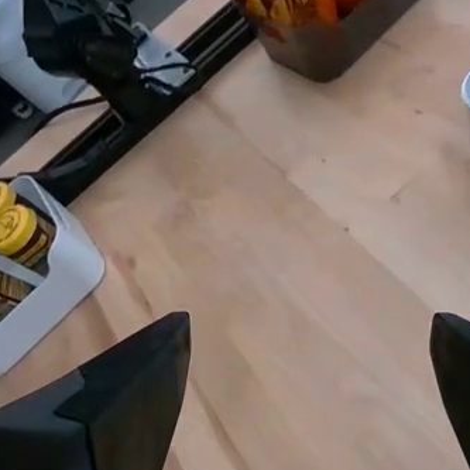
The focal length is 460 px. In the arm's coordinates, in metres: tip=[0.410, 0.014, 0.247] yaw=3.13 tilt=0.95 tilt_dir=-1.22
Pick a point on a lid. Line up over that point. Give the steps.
Lid: pixel (9, 232)
Going straight down, the gripper lands at: (448, 439)
Offset right in the picture ≈ -0.345 m
Offset up in the picture ≈ 0.186 m
Picture right, in the arm's axes = (cos(yaw), sin(yaw)) = (cos(3.13), sin(3.13)) = (-1.000, 0.012)
Picture up, in the arm's axes = (-sin(yaw), cos(yaw)) = (-0.012, -1.000)
Move = offset right × picture right + offset up × picture up = -0.345 × (-1.000, 0.012) + 0.186 × (-0.012, -1.000) = (0.343, -0.190) m
Target = tip + move = (0.410, 0.014) + (0.343, -0.190) = (0.753, -0.176) m
Distance to move = √(0.343² + (-0.190)²) = 0.392 m
Lined up already (within 0.02 m)? 0.392 ≥ 0.02, so no
